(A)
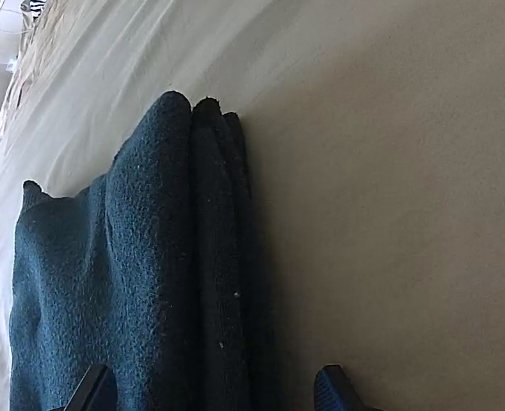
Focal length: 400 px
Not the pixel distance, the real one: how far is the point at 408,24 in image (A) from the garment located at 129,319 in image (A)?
15.1 centimetres
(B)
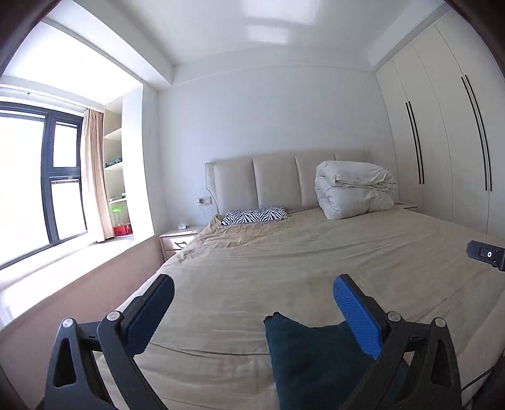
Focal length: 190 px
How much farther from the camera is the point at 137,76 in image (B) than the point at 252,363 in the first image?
147.2 centimetres
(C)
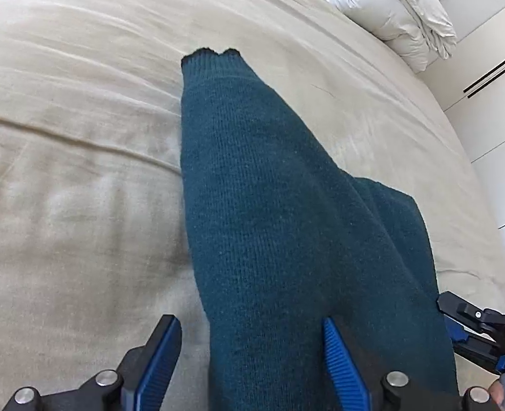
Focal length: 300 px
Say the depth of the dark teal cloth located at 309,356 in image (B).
25.6 centimetres
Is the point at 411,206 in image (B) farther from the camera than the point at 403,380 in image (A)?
yes
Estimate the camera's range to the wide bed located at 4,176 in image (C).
10.7 centimetres
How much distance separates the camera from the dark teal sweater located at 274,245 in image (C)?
11.9 centimetres
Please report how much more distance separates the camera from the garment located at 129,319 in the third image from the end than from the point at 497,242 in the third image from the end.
5.6 centimetres
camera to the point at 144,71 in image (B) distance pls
157.1 centimetres
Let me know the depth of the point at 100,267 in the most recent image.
11.7 centimetres
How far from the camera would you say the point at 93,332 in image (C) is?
10.1 centimetres
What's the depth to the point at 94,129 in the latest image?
14.9 centimetres
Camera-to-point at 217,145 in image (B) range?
225.1 centimetres
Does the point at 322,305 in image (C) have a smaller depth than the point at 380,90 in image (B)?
yes
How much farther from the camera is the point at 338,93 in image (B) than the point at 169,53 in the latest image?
170.5 centimetres
